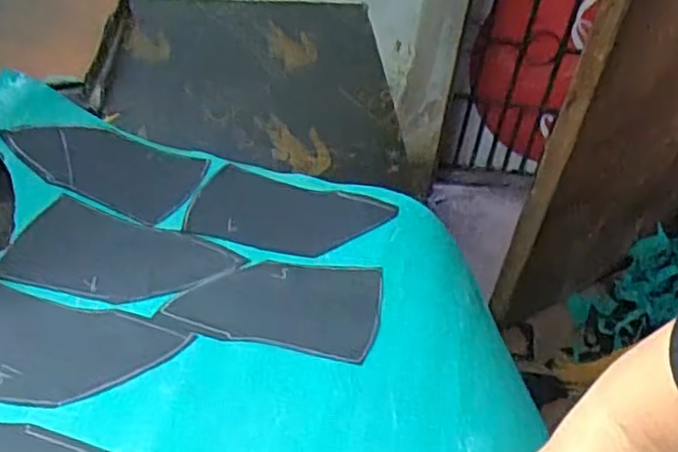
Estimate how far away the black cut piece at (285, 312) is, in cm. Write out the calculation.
Edges: (163, 308), (379, 323)
Physical size ≈ 17.0 cm
Size in the image = √((379 − 163)² + (323 − 308)²) = 217 px
Focal length ≈ 700 px
Depth = focal length × physical size / size in the image = 700 × 17.0 / 217 = 54.8 cm
